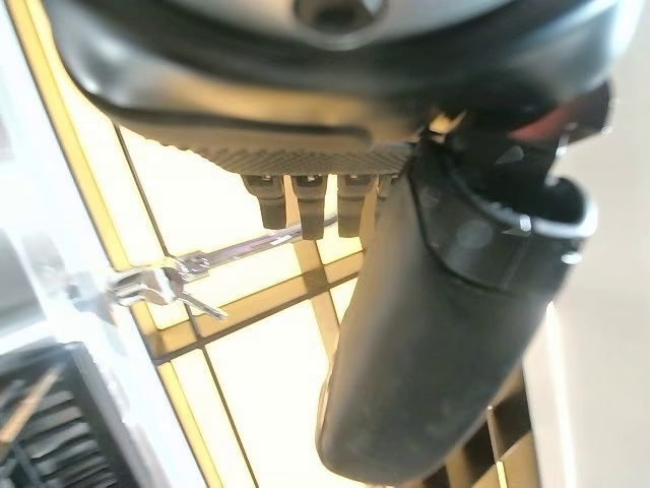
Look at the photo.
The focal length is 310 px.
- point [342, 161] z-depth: 2.9 inches
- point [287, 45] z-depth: 1.6 inches
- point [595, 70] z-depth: 1.8 inches
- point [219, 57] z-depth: 1.7 inches
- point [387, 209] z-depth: 2.4 inches
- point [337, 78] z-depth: 1.8 inches
